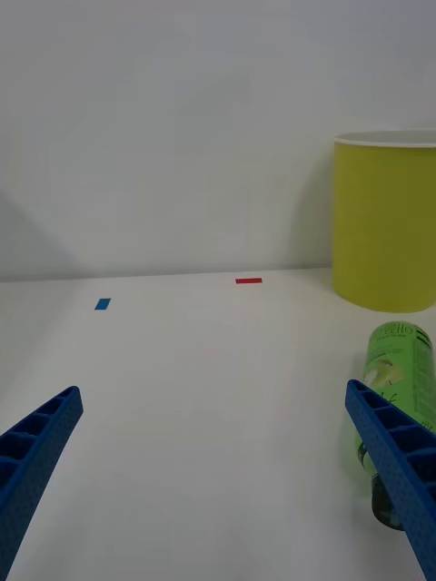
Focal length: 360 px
> What is the depth value of the light green bin at x=385, y=218 (cm)?
45.7
> How far off is the light green bin at x=385, y=218 from the point at x=255, y=470 (cm)?
34.4
> which one is more distant the point at x=83, y=353 or the green bottle at x=399, y=374
point at x=83, y=353
> is the point at x=131, y=336 behind the point at x=255, y=470 depth-wise
Return a boolean.
true
> If I'm looking through this camera, how far away is the point at x=108, y=372 (cm)?
42.7
> In this picture, how far from the camera is the point at x=380, y=78 (cm)?
52.2
